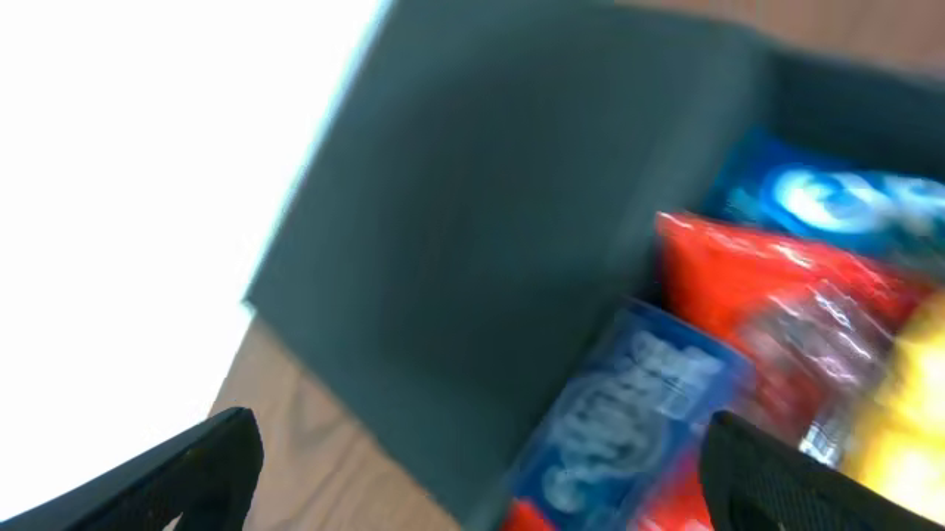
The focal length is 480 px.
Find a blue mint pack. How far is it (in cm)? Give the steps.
Pixel: (660, 375)
Endpoints: (560, 397), (663, 471)
Apparent size = sqrt((663 - 560)^2 + (471 - 397)^2) = 127 px
Actual size: about 3.9 cm
Depth = focal length * actual size / apparent size = 480 * 3.9 / 127 = 14.7 cm
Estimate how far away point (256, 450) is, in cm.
9.6
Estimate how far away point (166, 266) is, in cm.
33.9
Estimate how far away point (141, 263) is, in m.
0.327
